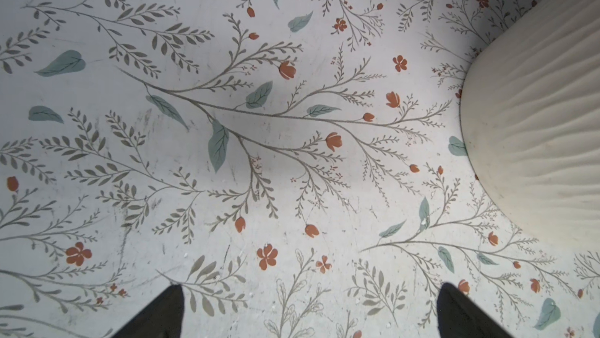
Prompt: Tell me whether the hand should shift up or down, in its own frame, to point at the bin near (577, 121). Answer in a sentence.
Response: To aim directly at the bin near (577, 121), the end effector must shift, in its own frame, up.

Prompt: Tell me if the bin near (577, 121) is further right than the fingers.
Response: yes

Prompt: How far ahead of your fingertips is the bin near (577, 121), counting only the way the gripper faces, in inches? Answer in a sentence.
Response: The forward offset of the bin near (577, 121) from the gripper's fingertips along the gripper's pointing direction is 3.6in.

